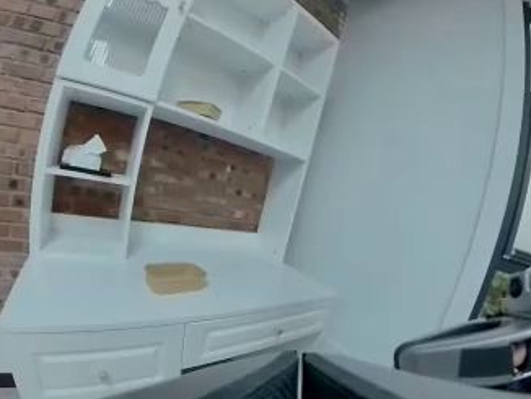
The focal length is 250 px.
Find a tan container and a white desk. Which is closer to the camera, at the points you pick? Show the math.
Tan container: pixel (176, 280), depth: about 61.5 cm
White desk: pixel (88, 300), depth: about 45.1 cm
Compare the depths: 45.1 < 61.5
Answer: white desk
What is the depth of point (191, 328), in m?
0.551
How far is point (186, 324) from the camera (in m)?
0.539
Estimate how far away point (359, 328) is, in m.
1.224
